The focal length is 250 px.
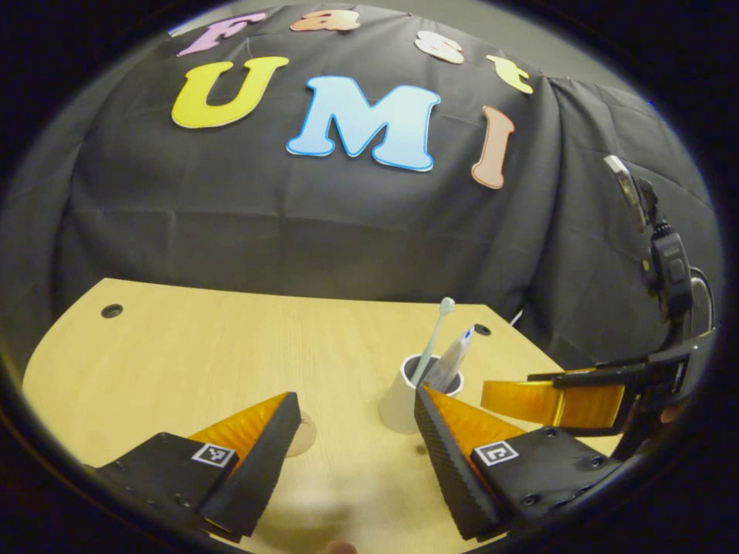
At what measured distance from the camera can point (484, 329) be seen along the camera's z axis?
653 millimetres

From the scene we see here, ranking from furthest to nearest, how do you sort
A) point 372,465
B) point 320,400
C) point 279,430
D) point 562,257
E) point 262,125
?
point 562,257 > point 262,125 > point 320,400 > point 372,465 > point 279,430

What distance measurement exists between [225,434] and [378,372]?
360 mm

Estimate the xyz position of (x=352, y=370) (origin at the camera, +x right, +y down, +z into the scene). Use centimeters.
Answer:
(-2.9, 18.4, 39.9)

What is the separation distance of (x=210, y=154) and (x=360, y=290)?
67.1 centimetres

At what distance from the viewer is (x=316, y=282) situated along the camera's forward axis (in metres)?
0.740

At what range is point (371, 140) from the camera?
61.8cm

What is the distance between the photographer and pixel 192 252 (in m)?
0.590

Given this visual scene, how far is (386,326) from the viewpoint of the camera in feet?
1.904

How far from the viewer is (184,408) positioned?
0.213 m

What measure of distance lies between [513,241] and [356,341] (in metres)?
0.685

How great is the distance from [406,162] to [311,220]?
34.9 centimetres

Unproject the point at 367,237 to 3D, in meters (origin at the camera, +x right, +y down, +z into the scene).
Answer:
(-0.005, -0.135, 0.728)

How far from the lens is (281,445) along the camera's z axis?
0.297ft

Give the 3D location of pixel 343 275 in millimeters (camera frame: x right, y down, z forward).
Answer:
(-79, -7, 755)

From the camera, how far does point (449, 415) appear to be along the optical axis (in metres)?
0.102

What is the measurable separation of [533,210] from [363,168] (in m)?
0.626

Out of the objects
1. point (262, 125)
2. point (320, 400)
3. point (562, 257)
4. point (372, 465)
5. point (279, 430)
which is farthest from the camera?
point (562, 257)

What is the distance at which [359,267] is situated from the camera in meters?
0.758

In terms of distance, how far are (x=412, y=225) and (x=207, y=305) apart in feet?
2.077

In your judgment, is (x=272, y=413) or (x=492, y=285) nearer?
(x=272, y=413)

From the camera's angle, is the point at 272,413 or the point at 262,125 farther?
the point at 262,125

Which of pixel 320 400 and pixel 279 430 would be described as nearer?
pixel 279 430
